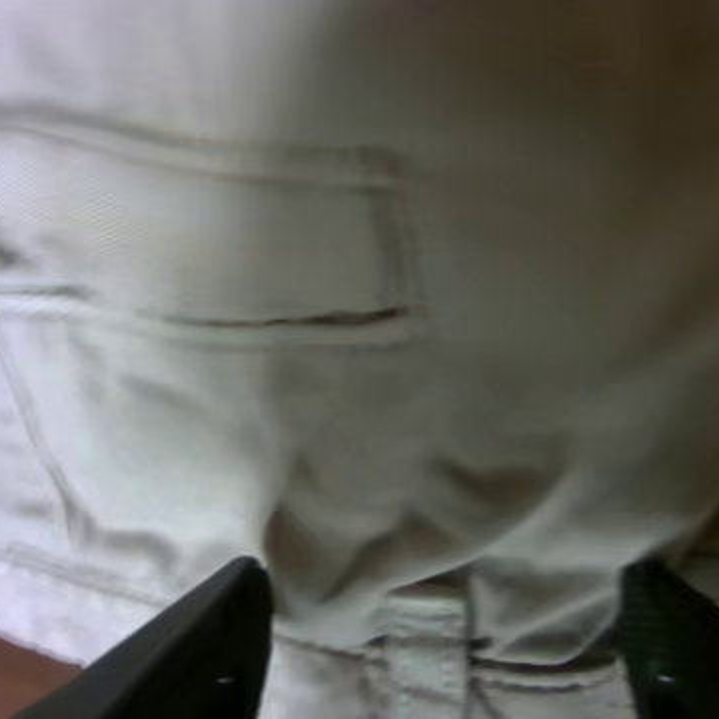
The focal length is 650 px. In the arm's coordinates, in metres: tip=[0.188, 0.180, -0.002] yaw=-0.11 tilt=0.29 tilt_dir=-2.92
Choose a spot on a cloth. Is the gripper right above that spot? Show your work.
Cloth: at (342, 288)
Going straight down, the gripper lands at: (461, 547)
Gap right in the image ≈ -0.021 m
Gap up in the image ≈ 0.038 m
Image right, in the arm's axes = (cos(yaw), sin(yaw)) = (cos(-0.11), sin(-0.11)) = (0.994, -0.110)
Image up, in the arm's axes = (-sin(yaw), cos(yaw)) = (0.110, 0.994)
Move = gap right × image right + gap up × image up = -0.021 × (0.994, -0.110) + 0.038 × (0.110, 0.994) = (-0.017, 0.040) m
New position = tip + move = (0.188, 0.180) + (-0.017, 0.040) = (0.171, 0.220) m
Distance to move = √((-0.017)² + 0.040²) = 0.043 m
Lined up (within 0.02 m)? 0.043 ≥ 0.02, so no
